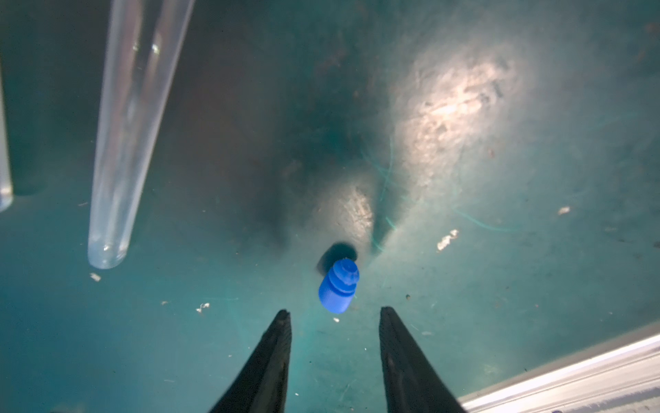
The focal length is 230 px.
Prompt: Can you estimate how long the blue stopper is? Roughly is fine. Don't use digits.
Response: two centimetres

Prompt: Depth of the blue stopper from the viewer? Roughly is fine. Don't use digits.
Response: ten centimetres

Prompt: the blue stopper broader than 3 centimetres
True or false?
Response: false

